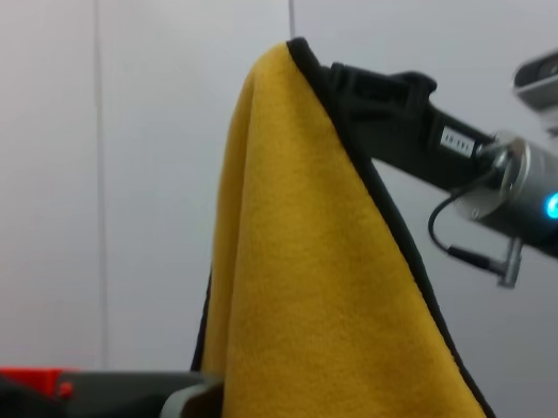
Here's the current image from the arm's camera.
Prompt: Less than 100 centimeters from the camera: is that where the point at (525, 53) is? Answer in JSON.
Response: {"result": true}

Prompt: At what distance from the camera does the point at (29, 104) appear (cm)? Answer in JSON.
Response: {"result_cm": 54.0}

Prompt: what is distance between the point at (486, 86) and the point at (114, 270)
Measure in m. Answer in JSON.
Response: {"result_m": 0.517}

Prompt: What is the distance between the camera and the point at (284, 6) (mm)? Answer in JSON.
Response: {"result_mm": 893}

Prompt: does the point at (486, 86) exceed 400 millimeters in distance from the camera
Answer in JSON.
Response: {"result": true}

